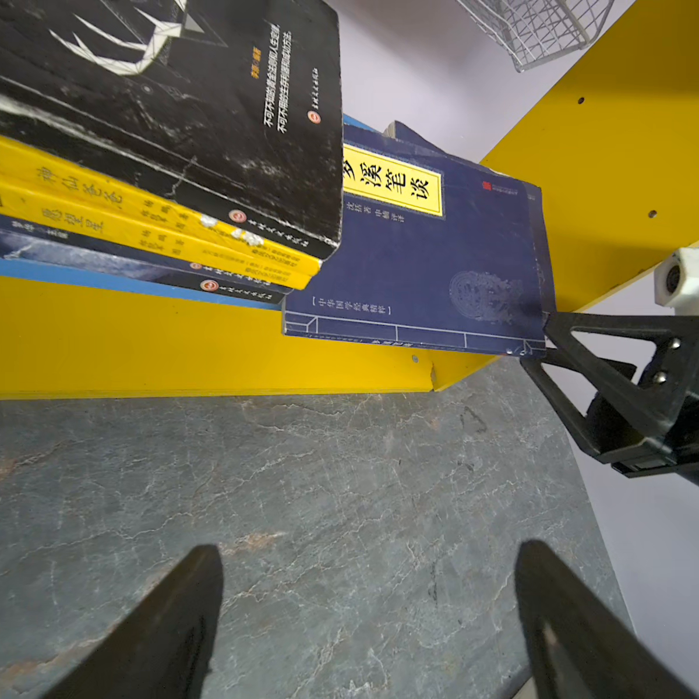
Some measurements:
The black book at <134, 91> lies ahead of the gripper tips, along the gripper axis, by 0.094 metres.
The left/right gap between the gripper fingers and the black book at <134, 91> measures 0.075 metres to the left.
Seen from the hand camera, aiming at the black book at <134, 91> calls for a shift up.
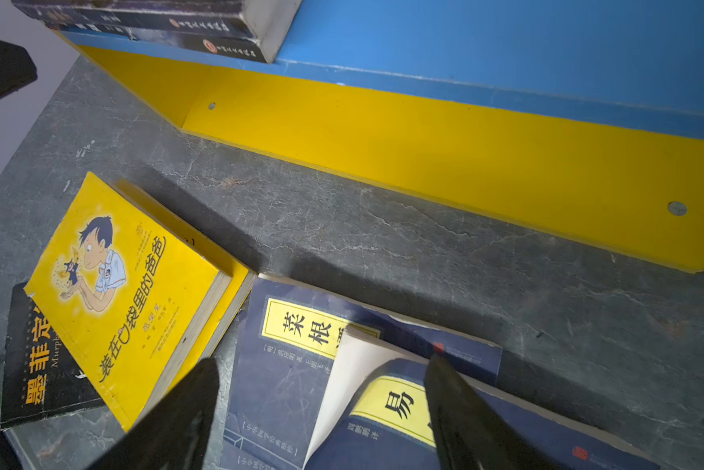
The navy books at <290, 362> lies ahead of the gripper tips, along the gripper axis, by 0.084 metres.
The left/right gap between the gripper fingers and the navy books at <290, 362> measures 0.022 metres to the left.
